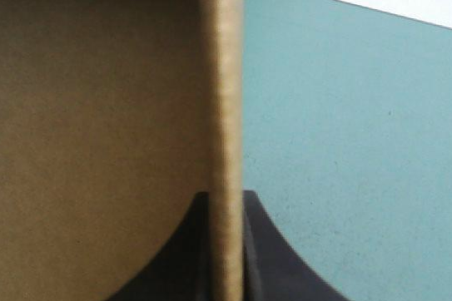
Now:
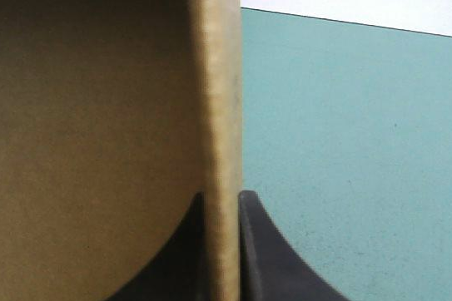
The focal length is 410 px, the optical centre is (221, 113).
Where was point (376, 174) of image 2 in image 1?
[362, 158]
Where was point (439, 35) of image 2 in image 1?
[444, 27]
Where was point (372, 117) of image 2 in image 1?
[366, 103]
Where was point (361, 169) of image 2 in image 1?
[348, 152]
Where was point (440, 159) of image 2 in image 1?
[427, 150]
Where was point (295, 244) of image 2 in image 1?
[274, 217]
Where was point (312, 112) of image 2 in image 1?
[307, 92]
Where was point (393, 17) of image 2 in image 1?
[400, 5]
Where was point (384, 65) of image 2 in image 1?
[385, 52]
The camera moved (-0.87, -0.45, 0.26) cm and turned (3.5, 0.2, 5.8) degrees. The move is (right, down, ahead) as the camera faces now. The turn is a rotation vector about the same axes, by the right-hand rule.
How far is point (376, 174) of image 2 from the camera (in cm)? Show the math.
In image 1: (362, 158)
Lens distortion: small
Without the rotation = (362, 158) rotated by (-3.5, -0.2, -5.8) degrees = (367, 169)
Parallax in x = 367 - 376 = -9 px, too small to triangulate
Depth ≈ 42.6 cm
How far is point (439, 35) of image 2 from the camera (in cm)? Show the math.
In image 1: (444, 27)
Lens distortion: small
Without the rotation = (444, 27) rotated by (-3.5, -0.2, -5.8) degrees = (431, 31)
Parallax in x = 431 - 439 = -8 px, too small to triangulate
Depth ≈ 52.1 cm
